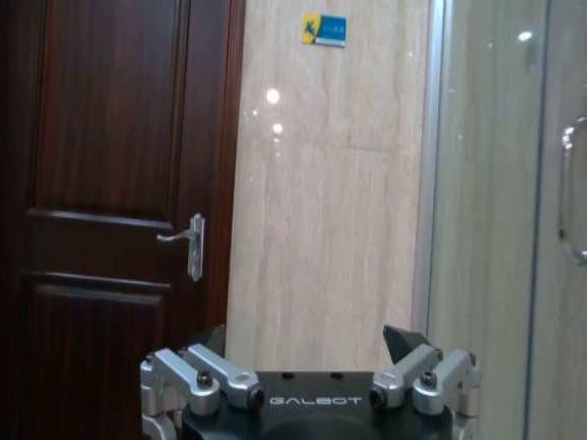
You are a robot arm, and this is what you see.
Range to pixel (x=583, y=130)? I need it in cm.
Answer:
Roughly 46.4 cm.
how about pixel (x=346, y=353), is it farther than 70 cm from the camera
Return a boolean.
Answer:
True
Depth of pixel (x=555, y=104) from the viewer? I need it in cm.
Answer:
Roughly 50.4 cm.
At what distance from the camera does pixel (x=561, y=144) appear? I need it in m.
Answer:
Roughly 0.487 m.
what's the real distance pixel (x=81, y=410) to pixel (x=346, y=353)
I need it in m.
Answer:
Roughly 0.785 m.
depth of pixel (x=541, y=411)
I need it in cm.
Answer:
Roughly 48.6 cm.
